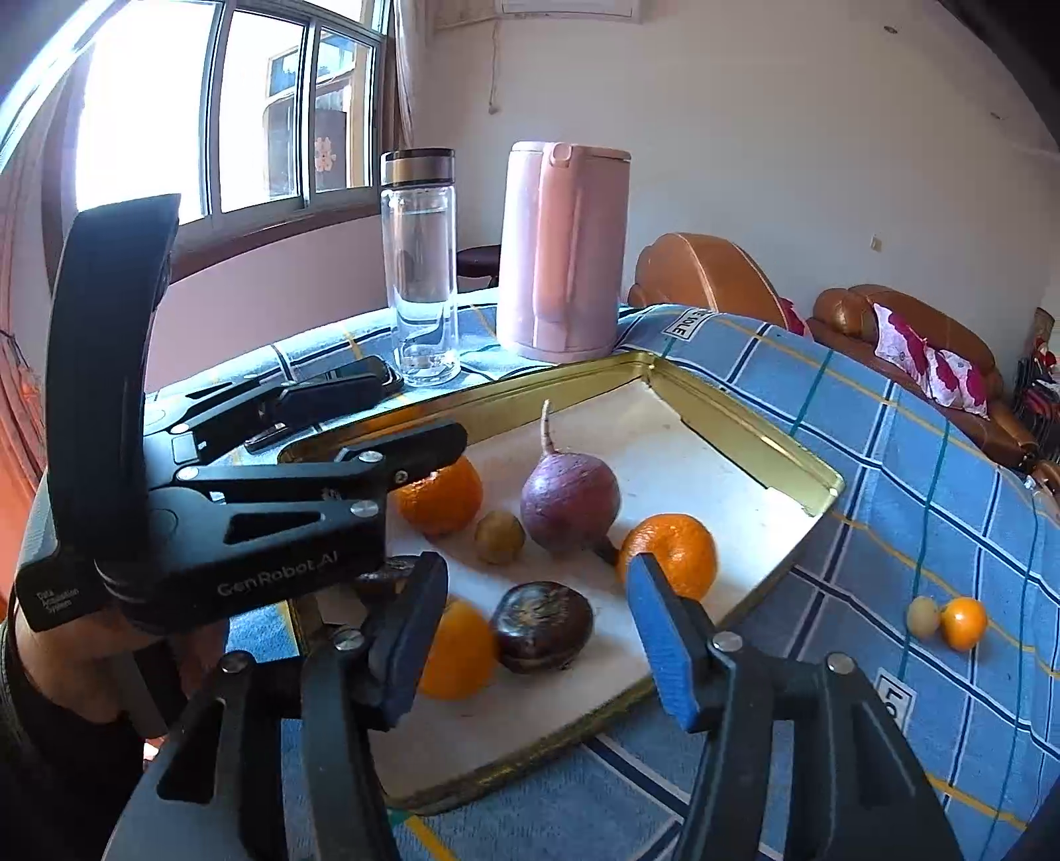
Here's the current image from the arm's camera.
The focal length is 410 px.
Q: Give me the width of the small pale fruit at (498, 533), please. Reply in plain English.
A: The estimated width of the small pale fruit at (498, 533) is 2.5 cm.
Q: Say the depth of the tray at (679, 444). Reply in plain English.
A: The tray at (679, 444) appears at a camera distance of 29.0 cm.
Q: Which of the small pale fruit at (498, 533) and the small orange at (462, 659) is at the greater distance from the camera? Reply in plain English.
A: Between the small pale fruit at (498, 533) and the small orange at (462, 659), the greater distance from the camera belongs to the small pale fruit.
